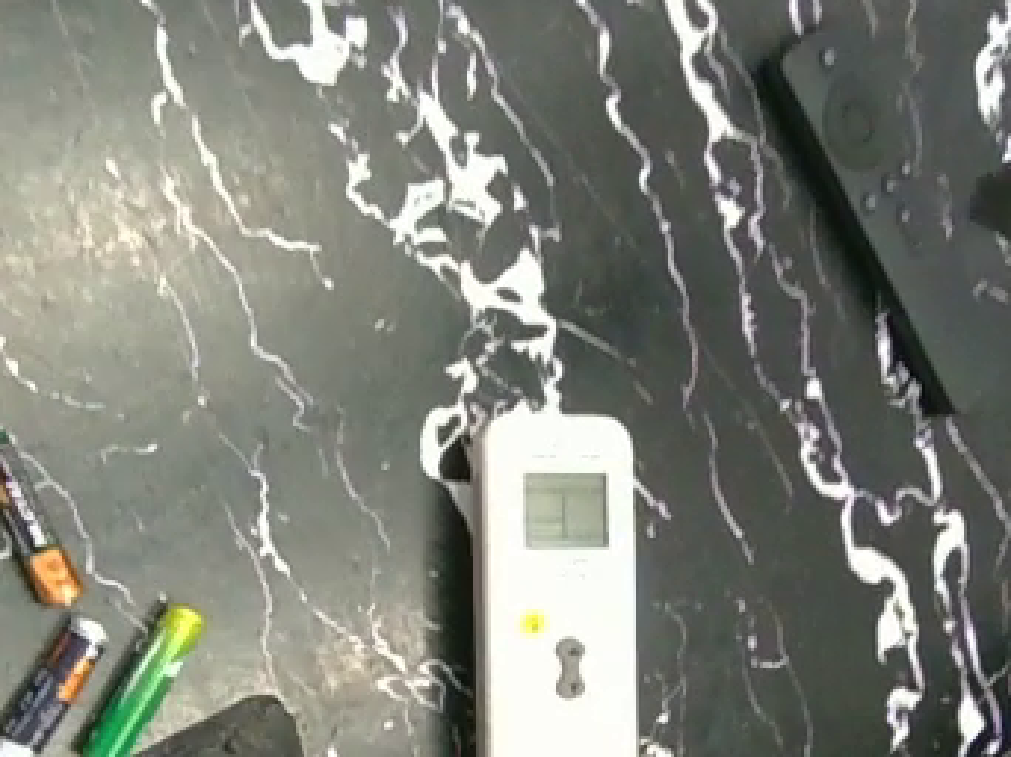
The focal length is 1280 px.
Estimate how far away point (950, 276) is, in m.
0.497
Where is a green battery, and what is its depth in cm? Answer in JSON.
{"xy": [175, 622], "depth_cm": 31.4}
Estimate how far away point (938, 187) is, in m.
0.500
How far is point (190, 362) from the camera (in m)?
0.323
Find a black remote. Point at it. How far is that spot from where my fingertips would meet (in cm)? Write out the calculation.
Where the fingertips would meet: pixel (678, 721), depth ~ 14.9 cm
Black remote: pixel (838, 75), depth ~ 44.6 cm
Forward = object depth - fingertip depth = 44.6 - 14.9 = 29.7 cm
Right of the fingertips ~ 5.1 cm
Down from the fingertips ~ -19.0 cm
Total distance = sqrt(forward**2 + right**2 + down**2) = sqrt(29.7**2 + 5.1**2 + (-19.0)**2) = 35.6 cm
